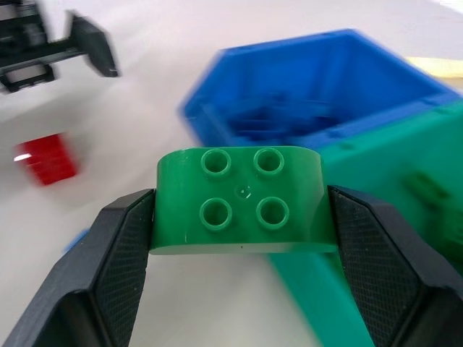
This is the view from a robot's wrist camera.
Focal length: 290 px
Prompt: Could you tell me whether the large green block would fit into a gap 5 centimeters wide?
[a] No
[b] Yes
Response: [b] Yes

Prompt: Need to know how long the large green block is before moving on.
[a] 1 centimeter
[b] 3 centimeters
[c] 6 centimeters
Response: [c] 6 centimeters

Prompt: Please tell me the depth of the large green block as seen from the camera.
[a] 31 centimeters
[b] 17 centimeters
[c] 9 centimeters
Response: [c] 9 centimeters

